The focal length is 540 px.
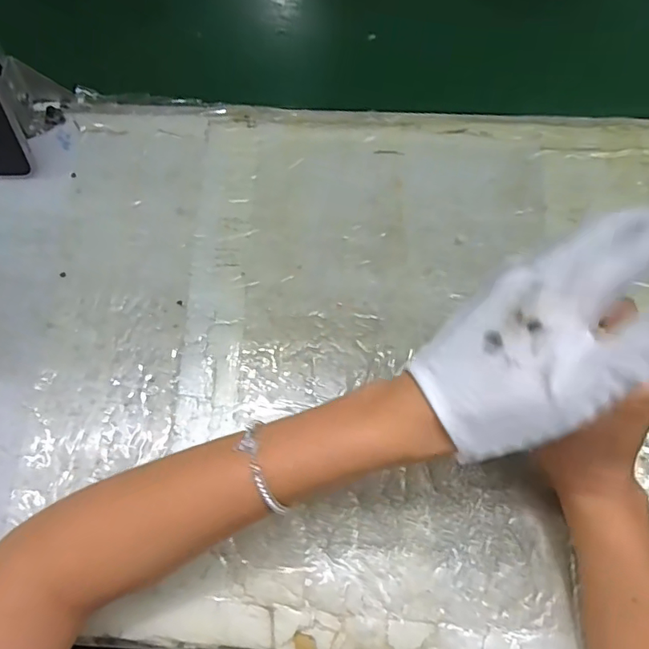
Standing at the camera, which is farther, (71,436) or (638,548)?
(71,436)

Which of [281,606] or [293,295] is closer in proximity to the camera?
[281,606]

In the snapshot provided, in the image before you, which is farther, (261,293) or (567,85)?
(567,85)

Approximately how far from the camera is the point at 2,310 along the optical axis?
0.387 meters

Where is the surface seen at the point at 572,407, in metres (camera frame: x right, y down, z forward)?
(0.099, 0.034, 0.227)

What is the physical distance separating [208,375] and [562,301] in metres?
0.240

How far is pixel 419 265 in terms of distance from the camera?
0.431 metres

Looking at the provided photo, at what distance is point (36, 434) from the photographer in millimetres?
358

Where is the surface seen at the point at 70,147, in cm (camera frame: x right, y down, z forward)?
(-21.7, -15.1, 44.7)

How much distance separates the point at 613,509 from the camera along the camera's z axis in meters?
0.313

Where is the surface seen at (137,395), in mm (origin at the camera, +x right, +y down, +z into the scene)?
(-136, 51, 375)

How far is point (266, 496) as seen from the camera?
0.262 metres

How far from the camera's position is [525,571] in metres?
0.354

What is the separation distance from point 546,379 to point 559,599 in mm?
203

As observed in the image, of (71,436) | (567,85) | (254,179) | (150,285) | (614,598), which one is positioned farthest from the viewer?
(567,85)

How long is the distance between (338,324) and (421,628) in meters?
0.211

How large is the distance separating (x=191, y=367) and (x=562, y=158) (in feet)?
1.127

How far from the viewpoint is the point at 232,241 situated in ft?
1.394

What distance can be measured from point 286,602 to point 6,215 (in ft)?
1.173

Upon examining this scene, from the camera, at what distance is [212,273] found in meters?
0.415

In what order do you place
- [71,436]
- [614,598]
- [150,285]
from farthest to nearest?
[150,285], [71,436], [614,598]

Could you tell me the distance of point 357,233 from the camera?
43.6 centimetres

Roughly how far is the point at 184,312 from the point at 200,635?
0.732ft
